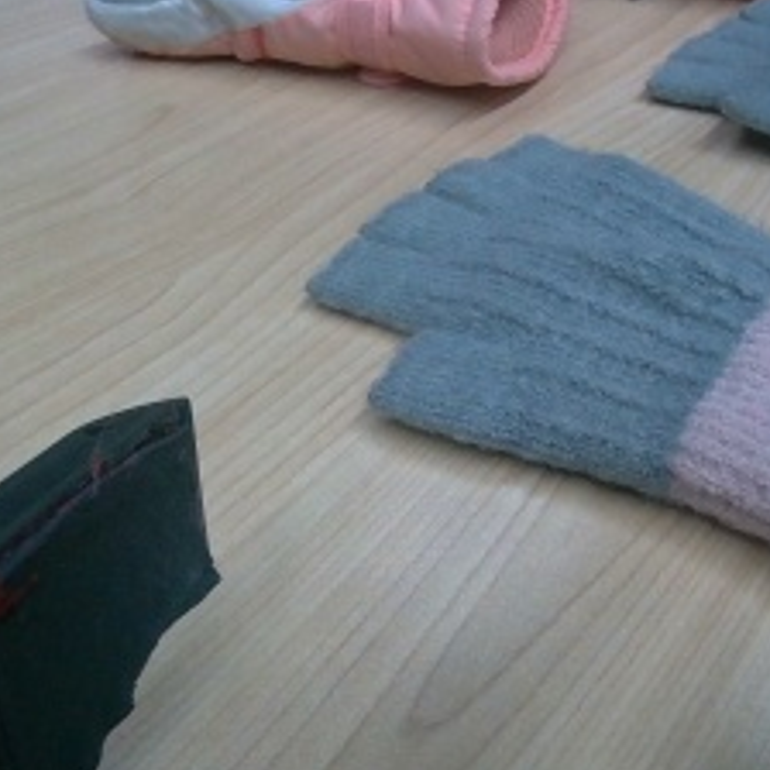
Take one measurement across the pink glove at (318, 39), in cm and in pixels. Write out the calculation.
True size ~ 18.0 cm
Opposite edges: (115, 39), (558, 39)
Apparent size = 558 - 115 = 443 px
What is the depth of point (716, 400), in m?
0.150
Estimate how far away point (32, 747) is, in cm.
6.2
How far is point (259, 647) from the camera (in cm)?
12.9
